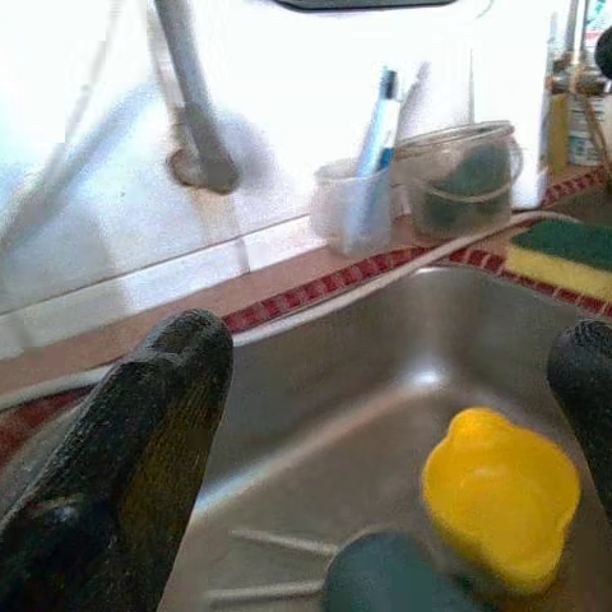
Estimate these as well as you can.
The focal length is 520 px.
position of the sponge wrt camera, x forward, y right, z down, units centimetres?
38.5, 16.7, -3.4
